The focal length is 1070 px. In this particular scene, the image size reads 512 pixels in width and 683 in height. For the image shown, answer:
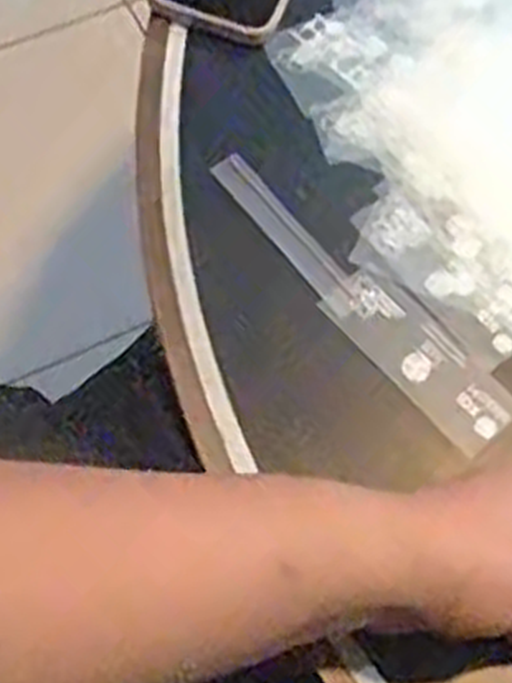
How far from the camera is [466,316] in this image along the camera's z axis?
51.9 centimetres

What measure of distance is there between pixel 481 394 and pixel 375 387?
0.049 meters

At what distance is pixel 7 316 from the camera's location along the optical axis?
1157 millimetres

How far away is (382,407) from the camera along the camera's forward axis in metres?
0.500

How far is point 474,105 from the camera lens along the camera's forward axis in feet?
1.881

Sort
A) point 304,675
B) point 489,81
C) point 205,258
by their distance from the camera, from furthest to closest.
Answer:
point 489,81, point 205,258, point 304,675

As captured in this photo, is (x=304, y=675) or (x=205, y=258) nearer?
(x=304, y=675)

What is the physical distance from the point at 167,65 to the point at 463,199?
172mm

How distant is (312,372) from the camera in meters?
0.505

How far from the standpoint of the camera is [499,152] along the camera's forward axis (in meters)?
0.560

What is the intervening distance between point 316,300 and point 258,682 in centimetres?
18.2

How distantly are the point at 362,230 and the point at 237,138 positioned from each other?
82mm

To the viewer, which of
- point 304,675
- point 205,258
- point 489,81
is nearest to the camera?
point 304,675

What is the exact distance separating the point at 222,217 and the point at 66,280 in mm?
649

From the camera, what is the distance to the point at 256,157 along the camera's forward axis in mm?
547

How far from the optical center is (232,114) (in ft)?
1.821

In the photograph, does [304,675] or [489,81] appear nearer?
[304,675]

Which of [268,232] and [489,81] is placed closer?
[268,232]

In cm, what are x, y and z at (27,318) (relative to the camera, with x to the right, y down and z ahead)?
(-24.6, -2.5, 114.4)

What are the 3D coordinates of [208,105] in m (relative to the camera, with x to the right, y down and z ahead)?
(-0.025, -0.124, 0.558)

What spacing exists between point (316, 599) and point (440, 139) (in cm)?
28.1

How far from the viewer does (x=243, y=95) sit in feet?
1.840

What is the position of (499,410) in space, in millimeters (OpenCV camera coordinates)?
(113, 32, 498)
